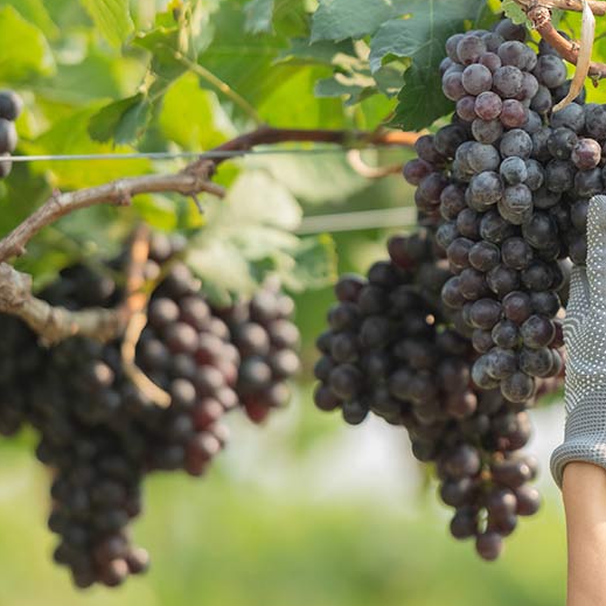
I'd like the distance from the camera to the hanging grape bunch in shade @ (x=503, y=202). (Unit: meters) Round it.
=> About 1.05m.
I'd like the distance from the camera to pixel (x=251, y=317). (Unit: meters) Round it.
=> About 1.45m.
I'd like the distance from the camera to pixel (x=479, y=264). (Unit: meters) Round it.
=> About 1.06m.
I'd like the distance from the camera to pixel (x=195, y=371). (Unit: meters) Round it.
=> About 1.38m.
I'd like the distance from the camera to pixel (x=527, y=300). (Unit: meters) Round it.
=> About 1.07m.
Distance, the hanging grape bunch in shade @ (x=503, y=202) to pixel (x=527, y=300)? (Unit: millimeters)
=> About 57mm.
